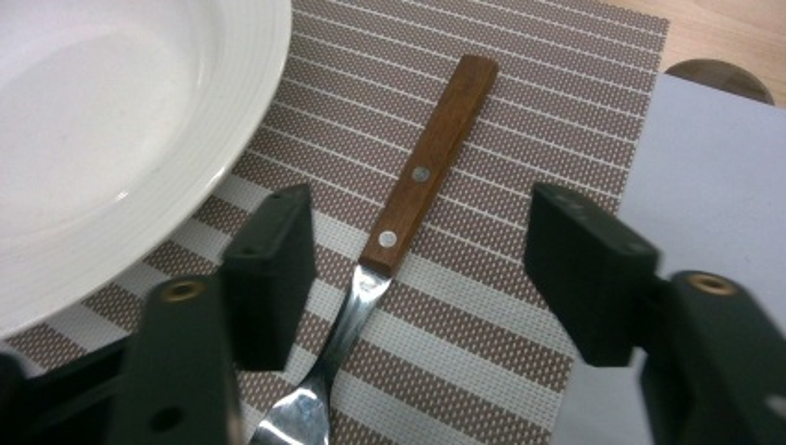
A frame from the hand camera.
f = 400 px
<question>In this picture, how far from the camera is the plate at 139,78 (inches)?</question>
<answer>Estimated at 7.0 inches.</answer>
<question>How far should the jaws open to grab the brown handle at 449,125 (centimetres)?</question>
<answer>About 1.4 centimetres across.</answer>
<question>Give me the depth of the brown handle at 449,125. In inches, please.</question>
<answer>It's about 6.0 inches away.</answer>
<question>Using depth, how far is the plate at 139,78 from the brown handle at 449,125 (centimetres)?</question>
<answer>Roughly 13.9 centimetres in a straight line.</answer>
